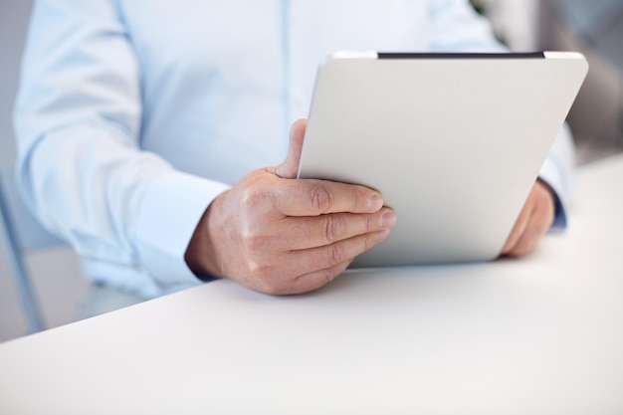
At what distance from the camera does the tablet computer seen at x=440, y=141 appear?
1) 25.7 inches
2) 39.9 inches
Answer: 1) 25.7 inches
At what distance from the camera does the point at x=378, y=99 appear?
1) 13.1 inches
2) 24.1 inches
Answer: 2) 24.1 inches
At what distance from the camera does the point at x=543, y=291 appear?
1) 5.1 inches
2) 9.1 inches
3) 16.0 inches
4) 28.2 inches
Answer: 4) 28.2 inches
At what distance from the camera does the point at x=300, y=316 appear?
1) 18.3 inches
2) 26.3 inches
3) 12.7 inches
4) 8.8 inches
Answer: 2) 26.3 inches
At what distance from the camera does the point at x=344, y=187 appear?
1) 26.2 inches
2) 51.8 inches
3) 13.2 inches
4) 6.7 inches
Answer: 1) 26.2 inches
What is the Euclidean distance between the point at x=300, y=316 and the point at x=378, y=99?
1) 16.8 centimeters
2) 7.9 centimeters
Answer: 1) 16.8 centimeters
